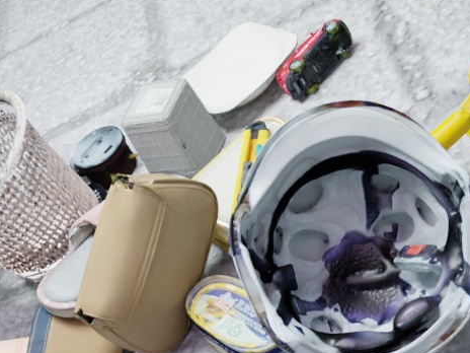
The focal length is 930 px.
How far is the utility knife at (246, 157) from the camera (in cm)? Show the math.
Edge pixels: (269, 129), (233, 209)
Real size parallel to the image plane ≈ 10.2 cm
Size in the image = sqrt((269 - 233)^2 + (209 - 129)^2) = 88 px
Distance from the camera = focal length * real size / size in the image = 930 * 10.2 / 88 = 107.8 cm
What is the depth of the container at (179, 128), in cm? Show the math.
Edge pixels: (138, 87), (199, 171)
Real size parallel to the image plane ≈ 13.8 cm
Size in the image = sqrt((199 - 138)^2 + (171 - 87)^2) = 104 px
Distance from the camera = focal length * real size / size in the image = 930 * 13.8 / 104 = 123.4 cm
